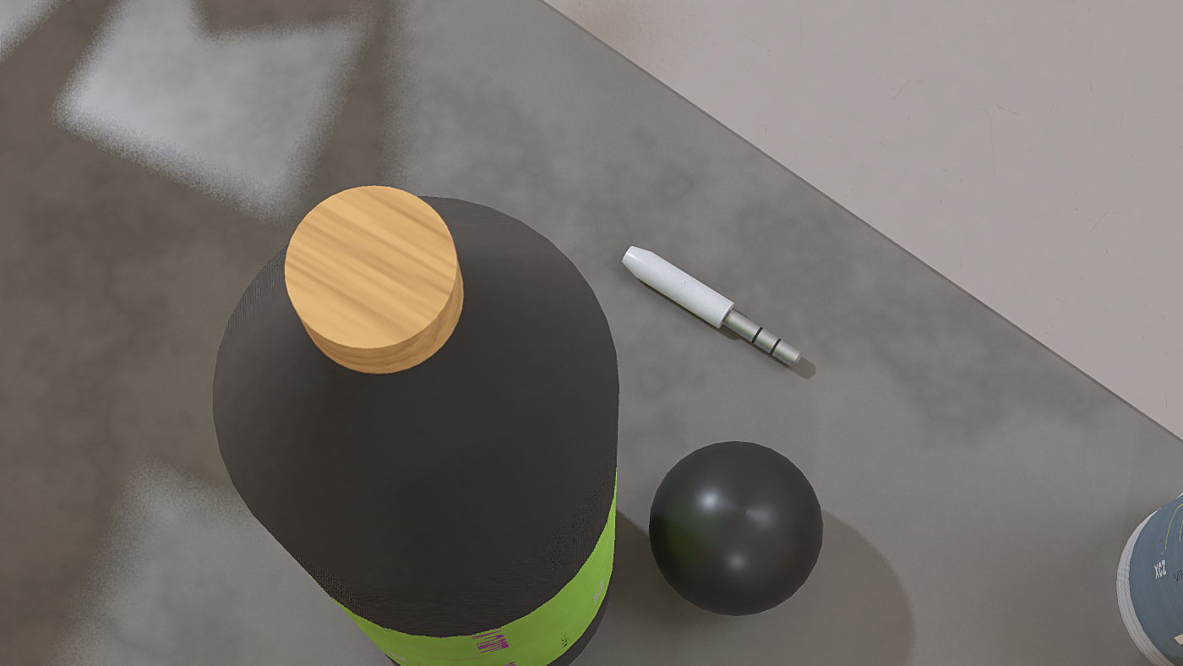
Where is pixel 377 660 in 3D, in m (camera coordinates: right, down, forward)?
(-0.072, 0.110, 0.599)

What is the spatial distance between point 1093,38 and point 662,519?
1.001 meters

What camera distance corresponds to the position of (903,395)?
625mm

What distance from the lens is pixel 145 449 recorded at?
621mm

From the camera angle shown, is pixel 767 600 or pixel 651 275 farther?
pixel 651 275

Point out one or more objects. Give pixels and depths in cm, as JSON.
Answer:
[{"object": "bottle", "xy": [430, 427], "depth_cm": 33.9}, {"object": "plug", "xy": [704, 302], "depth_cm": 62.4}]

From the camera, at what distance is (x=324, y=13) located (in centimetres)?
67.0

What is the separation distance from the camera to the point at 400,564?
367 millimetres

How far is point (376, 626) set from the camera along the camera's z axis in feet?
1.487

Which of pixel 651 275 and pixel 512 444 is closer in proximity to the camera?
pixel 512 444

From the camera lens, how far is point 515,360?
34.8 cm

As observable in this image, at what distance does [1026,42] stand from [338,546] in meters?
1.183

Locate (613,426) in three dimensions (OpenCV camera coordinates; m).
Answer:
(0.005, 0.020, 0.382)

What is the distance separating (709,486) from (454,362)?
0.241 meters

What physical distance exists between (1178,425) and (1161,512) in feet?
2.658

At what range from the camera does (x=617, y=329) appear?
0.632m

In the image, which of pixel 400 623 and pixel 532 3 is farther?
pixel 532 3

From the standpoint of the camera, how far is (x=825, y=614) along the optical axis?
602mm
